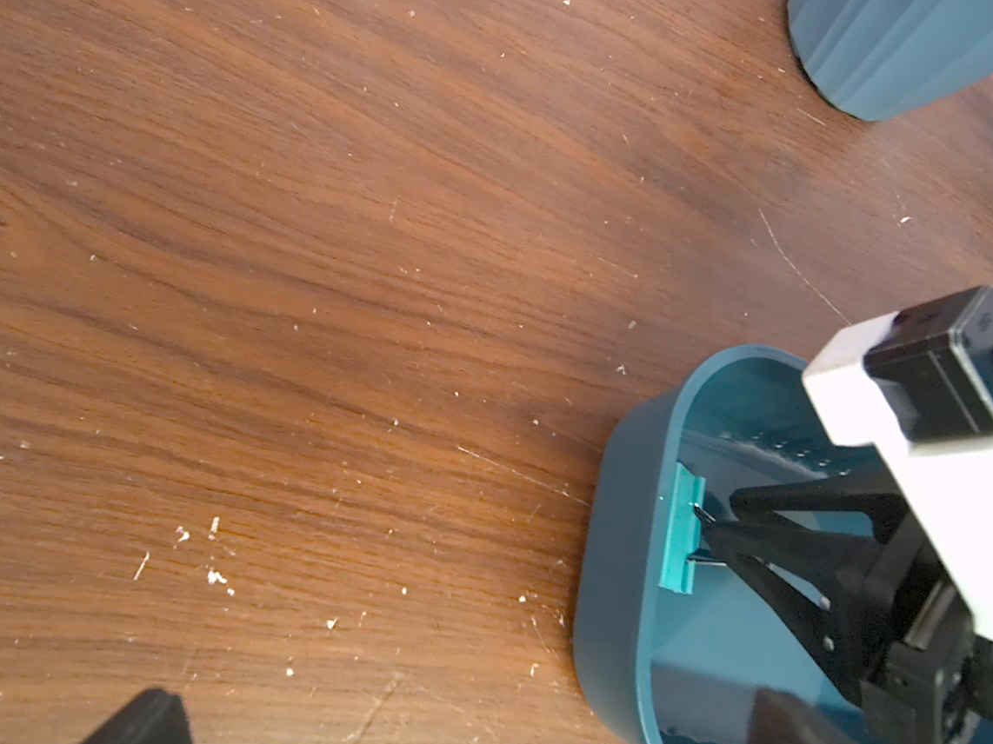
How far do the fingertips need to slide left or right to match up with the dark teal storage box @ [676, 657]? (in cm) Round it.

Right 10 centimetres.

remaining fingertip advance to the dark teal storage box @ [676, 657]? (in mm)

118 millimetres.

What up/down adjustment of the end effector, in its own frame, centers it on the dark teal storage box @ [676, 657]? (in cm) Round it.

Down 14 centimetres.

